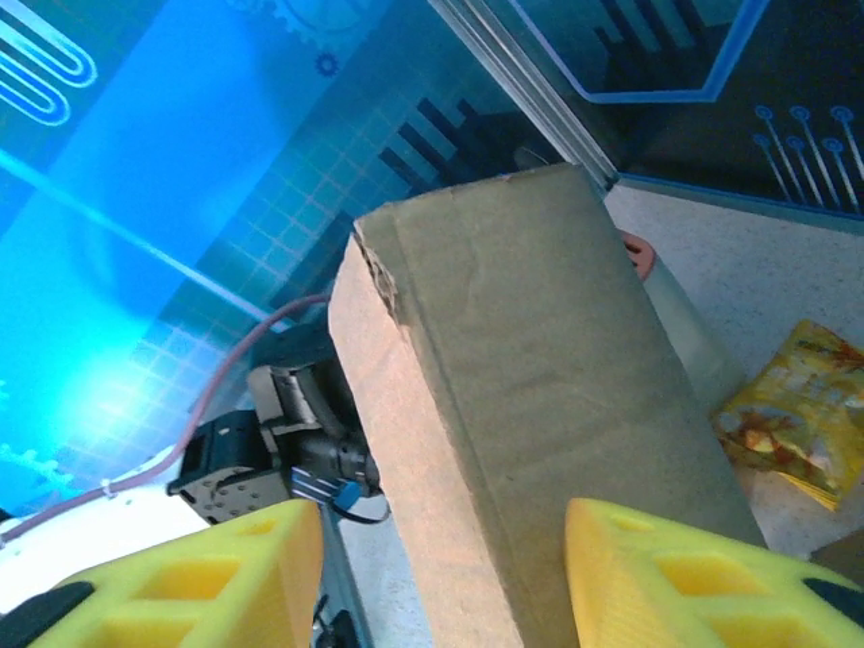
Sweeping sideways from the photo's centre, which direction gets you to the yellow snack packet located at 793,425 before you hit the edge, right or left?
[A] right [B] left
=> [A]
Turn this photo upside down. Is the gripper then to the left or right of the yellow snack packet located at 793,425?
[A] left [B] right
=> [B]
